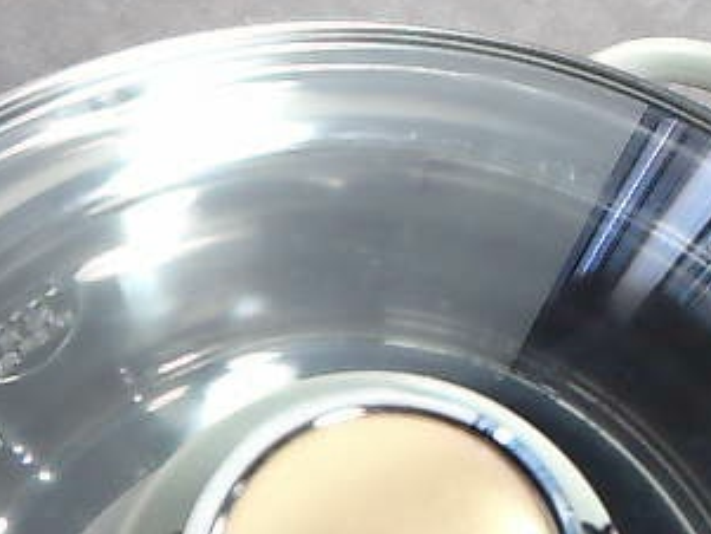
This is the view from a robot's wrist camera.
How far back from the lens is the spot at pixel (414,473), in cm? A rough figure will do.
about 11 centimetres

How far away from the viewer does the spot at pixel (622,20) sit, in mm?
about 406 millimetres

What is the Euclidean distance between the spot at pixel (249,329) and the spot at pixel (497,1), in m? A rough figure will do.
about 0.23 metres

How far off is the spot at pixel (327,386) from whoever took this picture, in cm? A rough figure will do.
about 13 centimetres

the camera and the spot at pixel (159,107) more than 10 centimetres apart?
yes

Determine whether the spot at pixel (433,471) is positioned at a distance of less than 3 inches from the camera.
no

